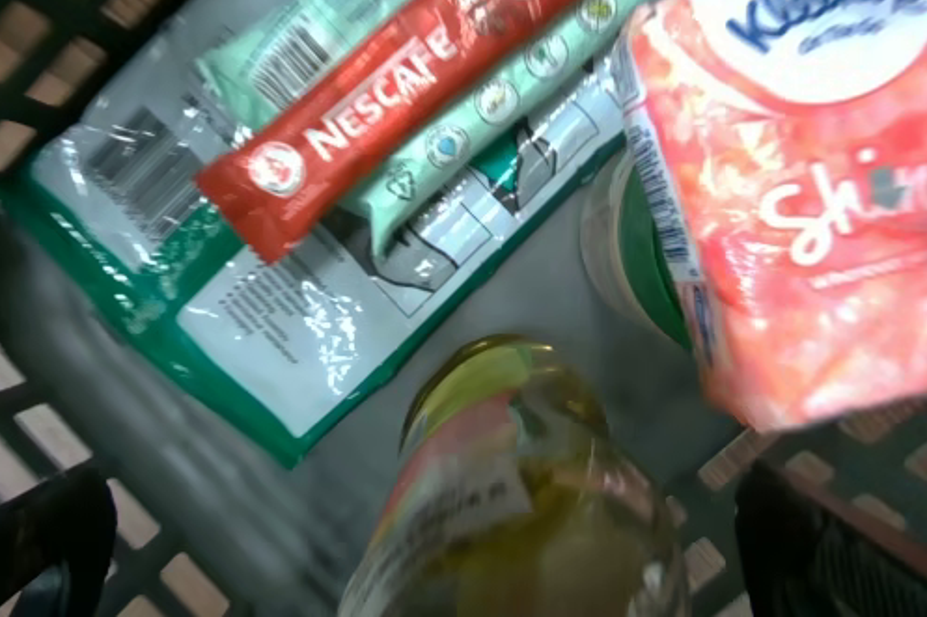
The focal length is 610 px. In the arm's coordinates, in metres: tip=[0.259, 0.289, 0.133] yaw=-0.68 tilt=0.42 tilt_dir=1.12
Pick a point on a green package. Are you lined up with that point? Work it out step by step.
Green package: pixel (416, 170)
Going straight down, the gripper lands at: (458, 372)
Offset right in the picture ≈ -0.011 m
Offset up in the picture ≈ 0.061 m
Picture right, in the arm's axes = (cos(yaw), sin(yaw)) = (cos(-0.68), sin(-0.68)) = (0.778, -0.629)
Picture up, in the arm's axes = (-sin(yaw), cos(yaw)) = (0.629, 0.778)
Move = offset right × picture right + offset up × picture up = -0.011 × (0.778, -0.629) + 0.061 × (0.629, 0.778) = (0.030, 0.054) m
Target = tip + move = (0.259, 0.289) + (0.030, 0.054) = (0.289, 0.343) m
Distance to move = √(0.030² + 0.054²) = 0.062 m
Lined up (within 0.02 m)? 0.062 ≥ 0.02, so no
